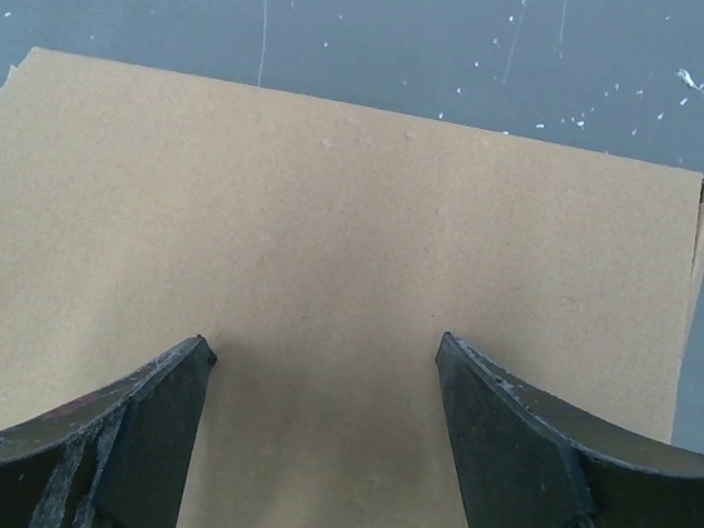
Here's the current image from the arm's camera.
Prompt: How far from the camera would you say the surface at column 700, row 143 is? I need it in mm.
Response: 223 millimetres

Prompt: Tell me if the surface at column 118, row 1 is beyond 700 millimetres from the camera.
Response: no

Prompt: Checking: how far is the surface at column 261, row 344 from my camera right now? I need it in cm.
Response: 14.9 centimetres

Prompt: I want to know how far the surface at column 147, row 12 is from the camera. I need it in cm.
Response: 28.2 centimetres

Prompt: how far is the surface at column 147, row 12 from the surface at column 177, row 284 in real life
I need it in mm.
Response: 203 millimetres

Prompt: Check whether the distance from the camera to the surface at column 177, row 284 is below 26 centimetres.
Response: yes

